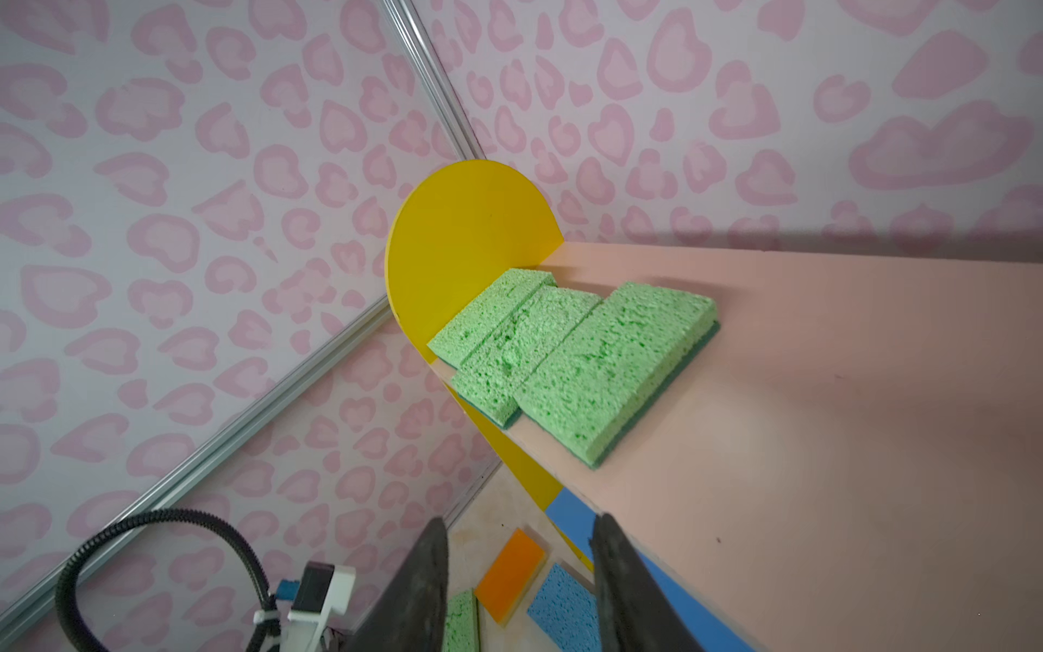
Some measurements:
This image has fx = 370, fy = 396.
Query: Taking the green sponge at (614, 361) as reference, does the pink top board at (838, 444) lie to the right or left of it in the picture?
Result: right
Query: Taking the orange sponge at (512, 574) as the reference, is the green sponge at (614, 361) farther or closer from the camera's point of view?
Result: closer
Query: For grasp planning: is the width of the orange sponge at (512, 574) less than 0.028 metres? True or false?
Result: false
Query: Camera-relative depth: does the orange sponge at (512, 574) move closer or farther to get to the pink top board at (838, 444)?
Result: closer
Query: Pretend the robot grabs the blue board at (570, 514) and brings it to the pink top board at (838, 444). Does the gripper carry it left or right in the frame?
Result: right
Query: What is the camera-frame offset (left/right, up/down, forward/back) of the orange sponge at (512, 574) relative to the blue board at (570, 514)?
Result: 0.076 metres to the left, 0.140 metres down and 0.109 metres forward
